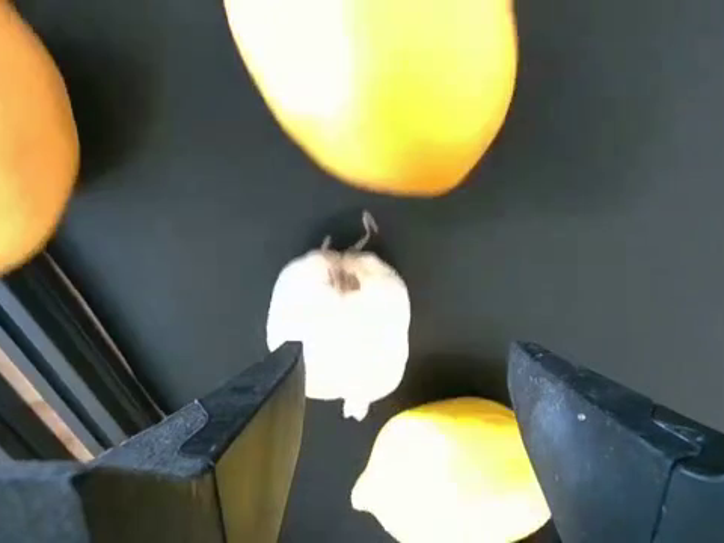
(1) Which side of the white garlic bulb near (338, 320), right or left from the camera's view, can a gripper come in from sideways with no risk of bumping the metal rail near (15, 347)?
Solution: right
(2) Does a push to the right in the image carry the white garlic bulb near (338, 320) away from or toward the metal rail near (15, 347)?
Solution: away from
